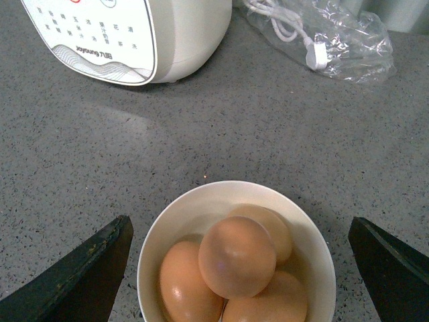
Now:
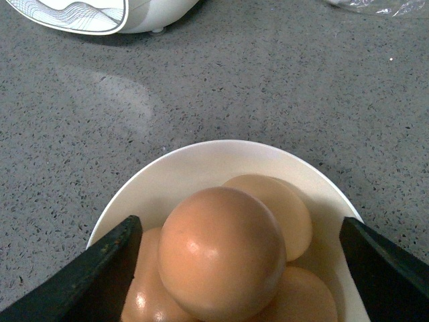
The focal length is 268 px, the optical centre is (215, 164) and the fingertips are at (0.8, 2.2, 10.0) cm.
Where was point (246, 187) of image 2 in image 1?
[250, 215]
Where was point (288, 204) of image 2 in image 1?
[277, 227]
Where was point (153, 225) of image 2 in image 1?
[177, 241]
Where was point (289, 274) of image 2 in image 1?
[277, 275]
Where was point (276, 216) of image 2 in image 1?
[270, 234]
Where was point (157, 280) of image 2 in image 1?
[185, 277]
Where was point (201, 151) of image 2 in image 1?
[216, 188]
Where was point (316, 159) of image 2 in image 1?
[296, 194]
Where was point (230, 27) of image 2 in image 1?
[231, 82]
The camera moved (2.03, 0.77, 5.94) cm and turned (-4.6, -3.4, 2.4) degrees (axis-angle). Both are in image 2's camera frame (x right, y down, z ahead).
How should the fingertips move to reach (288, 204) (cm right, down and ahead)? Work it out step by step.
Match in image 1: (277, 227)
Lens distortion: small
With the camera's turn undone = (277, 227) rotated by (4.6, 3.4, -2.4) degrees = (295, 203)
Disparity in x = 295 - 288 = 7 px, too small to triangulate
Estimated depth: about 11.9 cm
Right of the camera = (x - centre x) * depth / focal length = (288 - 215) * 11.9 / 268 = 3.2 cm
Down from the camera = (y - centre y) * depth / focal length = (204 - 164) * 11.9 / 268 = 1.8 cm
Offset = (right, down, depth) - fingertips = (3.2, 1.8, 11.9) - (0.8, 2.2, 10.0) = (2.4, -0.4, 1.9) cm
Between the fingers? no
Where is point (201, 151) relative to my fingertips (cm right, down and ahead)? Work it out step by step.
Match in image 1: (216, 188)
Lens distortion: small
With the camera's turn undone = (216, 188) rotated by (4.6, 3.4, -2.4) degrees = (232, 166)
Disparity in x = 232 - 201 = 31 px
Pixels from centre = 232 - 215 = 17 px
Depth = (focal length * move right - pixels from centre * move ahead) / disparity = (268 * 2.03 - 17 * 5.94) / 31 = (544.04 - 100.98) / 31 = 443.06 / 31 = 14.3 cm
Right of the camera = (x - centre x) * depth / focal length = (201 - 215) * 14.3 / 268 = -0.7 cm
Down from the camera = (y - centre y) * depth / focal length = (151 - 164) * 14.3 / 268 = -0.7 cm
Offset = (right, down, depth) - fingertips = (-0.7, -0.7, 14.3) - (0.8, 2.2, 10.0) = (-1.5, -2.9, 4.3) cm
Between the fingers? no
